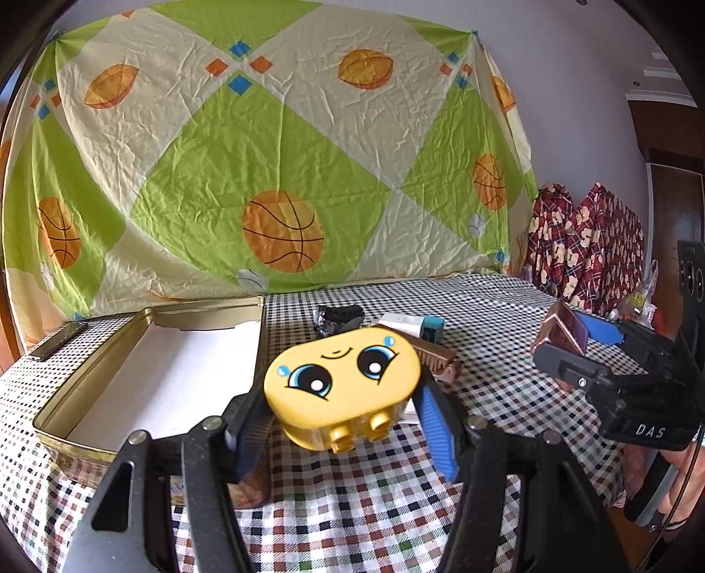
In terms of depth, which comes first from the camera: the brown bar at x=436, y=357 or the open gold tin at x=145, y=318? brown bar
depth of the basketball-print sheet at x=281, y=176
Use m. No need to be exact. 0.45
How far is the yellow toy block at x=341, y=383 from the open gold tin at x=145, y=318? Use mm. 368
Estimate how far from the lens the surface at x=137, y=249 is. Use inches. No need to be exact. 16
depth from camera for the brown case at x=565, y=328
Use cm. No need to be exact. 14
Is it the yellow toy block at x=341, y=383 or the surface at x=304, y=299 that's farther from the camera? surface at x=304, y=299
